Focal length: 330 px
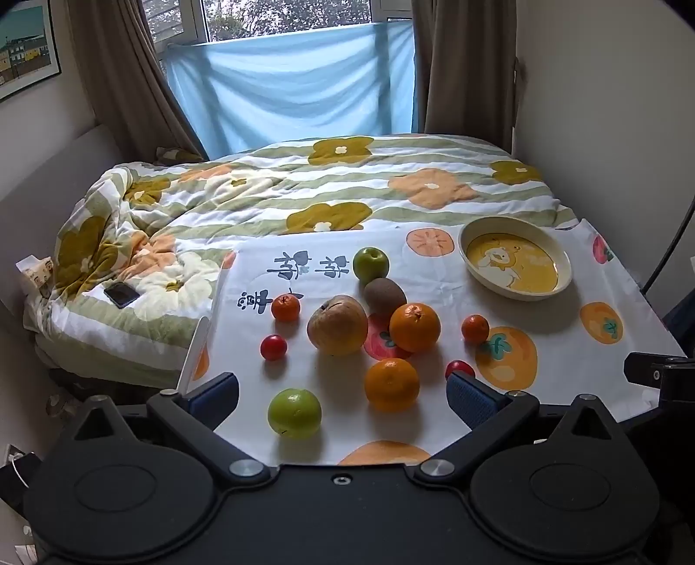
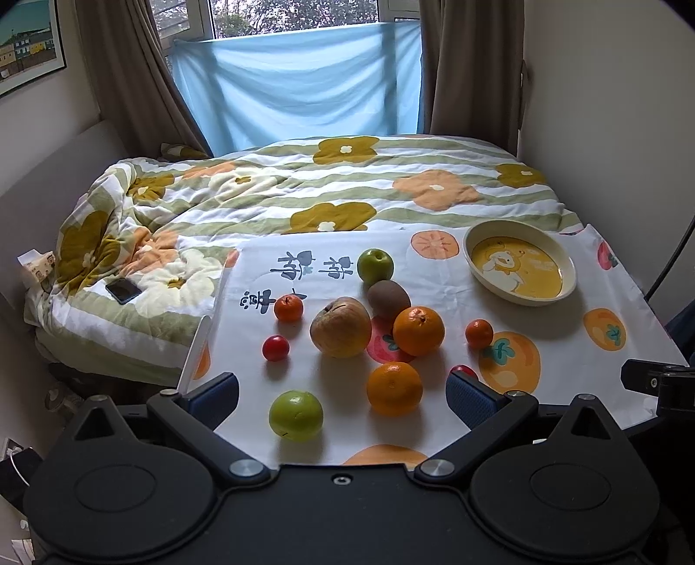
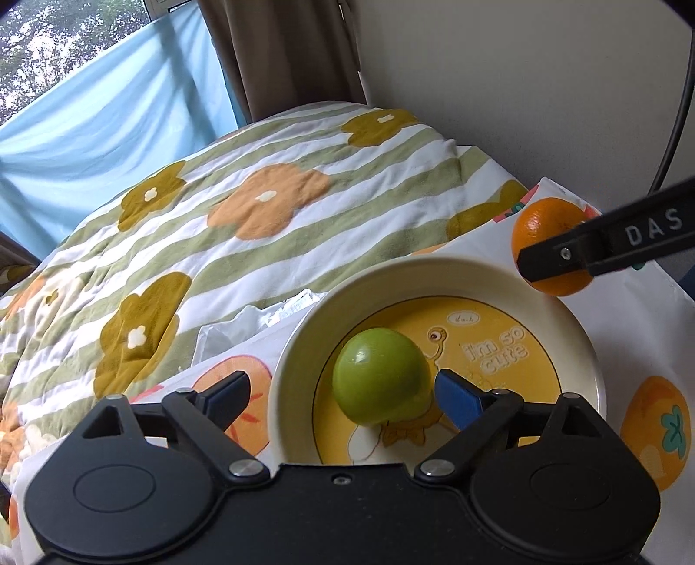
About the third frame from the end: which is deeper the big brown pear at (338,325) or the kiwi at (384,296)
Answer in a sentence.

The kiwi is further.

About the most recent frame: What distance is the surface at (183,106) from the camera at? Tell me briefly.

Depth: 106.2 centimetres.

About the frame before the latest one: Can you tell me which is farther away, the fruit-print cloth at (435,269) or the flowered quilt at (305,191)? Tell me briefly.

Farther: the flowered quilt

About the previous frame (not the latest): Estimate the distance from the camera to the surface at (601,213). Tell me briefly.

Approximately 88.2 centimetres.

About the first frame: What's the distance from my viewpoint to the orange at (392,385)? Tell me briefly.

Approximately 31.8 centimetres.

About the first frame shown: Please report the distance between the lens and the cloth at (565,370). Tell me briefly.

Approximately 34.2 centimetres.

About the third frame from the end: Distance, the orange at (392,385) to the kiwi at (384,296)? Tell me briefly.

Best guess: 13.6 centimetres.

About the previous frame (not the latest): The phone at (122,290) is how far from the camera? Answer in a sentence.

The phone at (122,290) sits about 79.9 centimetres away.

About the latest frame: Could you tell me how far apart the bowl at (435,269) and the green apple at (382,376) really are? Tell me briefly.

Just about 10.4 centimetres.

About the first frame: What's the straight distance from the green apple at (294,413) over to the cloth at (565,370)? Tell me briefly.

34.1 centimetres

